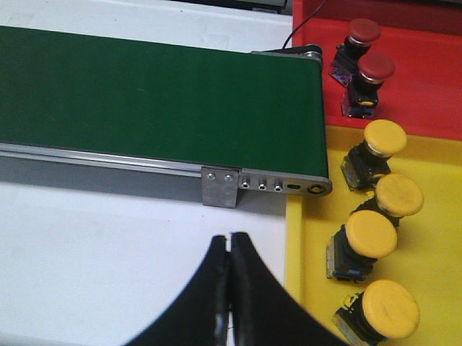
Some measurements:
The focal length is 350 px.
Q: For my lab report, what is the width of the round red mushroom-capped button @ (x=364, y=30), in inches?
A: Around 1.4 in.
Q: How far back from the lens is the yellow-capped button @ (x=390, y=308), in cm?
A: Around 24.0 cm.
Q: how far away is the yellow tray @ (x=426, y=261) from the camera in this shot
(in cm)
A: Around 34.0 cm.
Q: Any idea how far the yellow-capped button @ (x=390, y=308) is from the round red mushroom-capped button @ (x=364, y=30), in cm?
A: Around 30.4 cm.
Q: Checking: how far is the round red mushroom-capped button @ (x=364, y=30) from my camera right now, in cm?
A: Around 40.9 cm.
